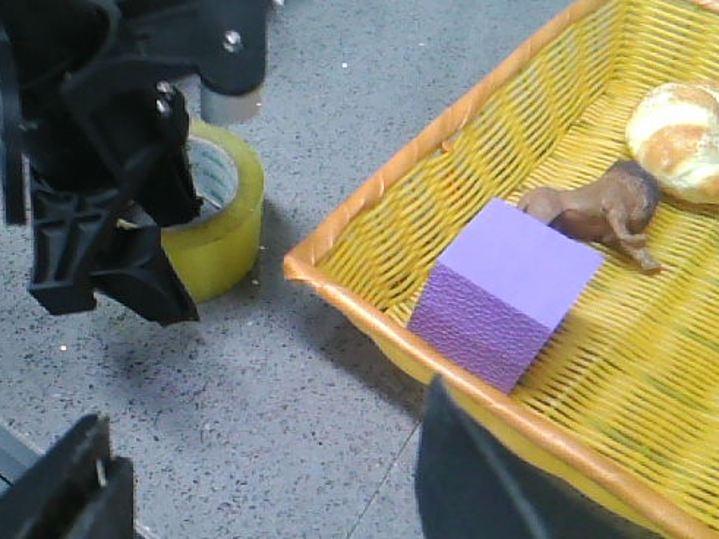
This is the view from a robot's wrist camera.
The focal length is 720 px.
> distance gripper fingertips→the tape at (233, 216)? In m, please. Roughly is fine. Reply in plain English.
The tape at (233, 216) sits 0.28m from the gripper's fingertips.
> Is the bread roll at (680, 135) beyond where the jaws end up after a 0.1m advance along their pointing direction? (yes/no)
Yes
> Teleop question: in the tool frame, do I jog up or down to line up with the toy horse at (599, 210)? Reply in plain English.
For pointing at the toy horse at (599, 210), the required vertical shift in the gripper's frame is down.
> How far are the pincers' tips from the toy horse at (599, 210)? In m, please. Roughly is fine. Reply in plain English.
Distance from the claw tips to the toy horse at (599, 210) is estimated at 0.37m.
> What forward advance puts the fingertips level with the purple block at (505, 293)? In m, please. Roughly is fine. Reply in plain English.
Depth-wise, along the approach, the purple block at (505, 293) lies in front of the fingers by 0.20m.
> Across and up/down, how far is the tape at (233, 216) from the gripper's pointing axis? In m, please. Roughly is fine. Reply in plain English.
The alignment correction needed for the tape at (233, 216) in gripper coordinates is 0.02m left and 0.04m down.
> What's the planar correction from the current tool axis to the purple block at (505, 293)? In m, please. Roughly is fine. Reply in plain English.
The in-plane displacement from the gripper axis to the purple block at (505, 293) amounts to 0.11m right and 0.06m down.
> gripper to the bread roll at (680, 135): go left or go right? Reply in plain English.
Aligning the TCP with the bread roll at (680, 135) requires a shift to the right.
